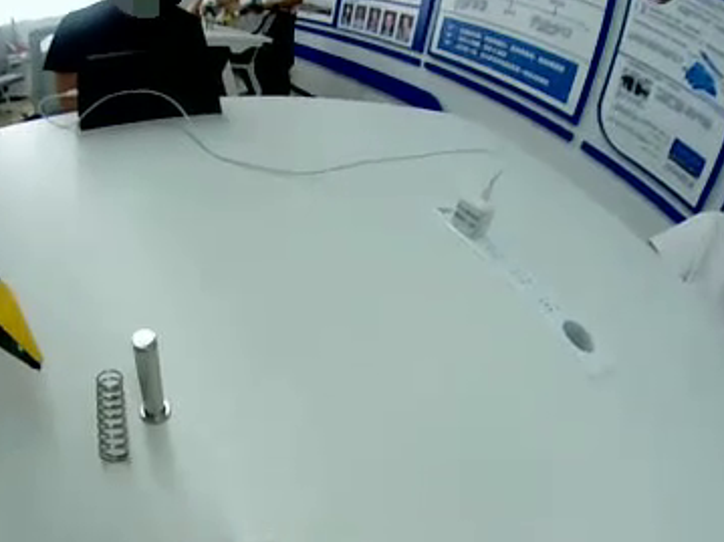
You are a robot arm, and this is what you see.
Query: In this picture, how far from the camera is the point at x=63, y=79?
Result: 771 millimetres or so.
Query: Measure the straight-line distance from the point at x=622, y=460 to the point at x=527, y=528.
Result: Roughly 127 millimetres in a straight line.
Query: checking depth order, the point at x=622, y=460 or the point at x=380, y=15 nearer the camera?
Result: The point at x=622, y=460 is the nearer one.
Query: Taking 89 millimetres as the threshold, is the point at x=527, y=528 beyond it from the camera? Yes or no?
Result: Yes.
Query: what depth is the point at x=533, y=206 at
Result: That's 645 millimetres.
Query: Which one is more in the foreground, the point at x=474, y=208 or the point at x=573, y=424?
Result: the point at x=573, y=424
